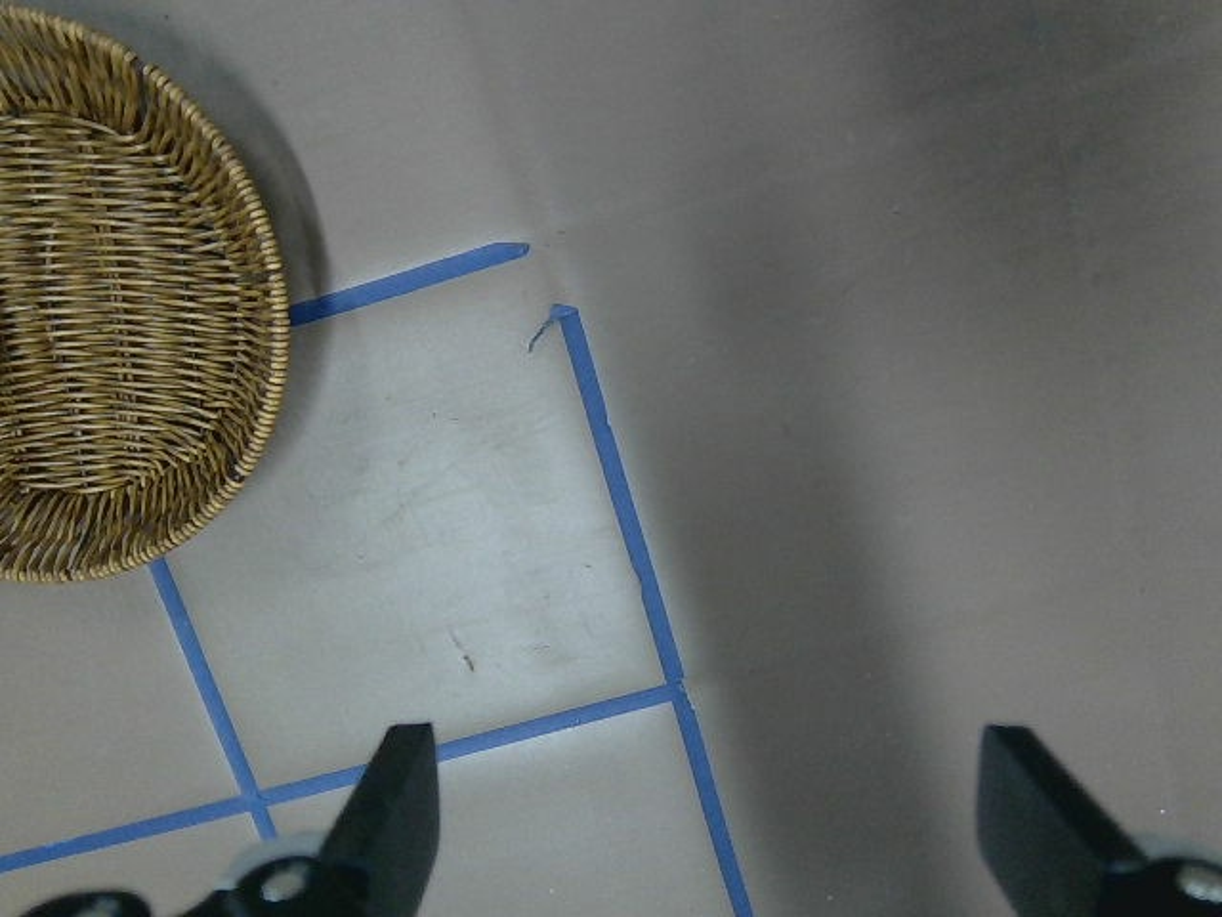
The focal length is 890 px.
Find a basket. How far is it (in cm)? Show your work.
Location: (142, 276)
Opposite edges: (144, 63), (144, 560)
Size in pixels = 560 - 63 = 497 px
Actual size ≈ 21.2 cm
Distance from the camera = focal length * actual size / size in pixels = 890 * 21.2 / 497 = 38.0 cm
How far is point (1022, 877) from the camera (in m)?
0.13
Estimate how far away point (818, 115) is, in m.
0.40
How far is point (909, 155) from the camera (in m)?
0.40
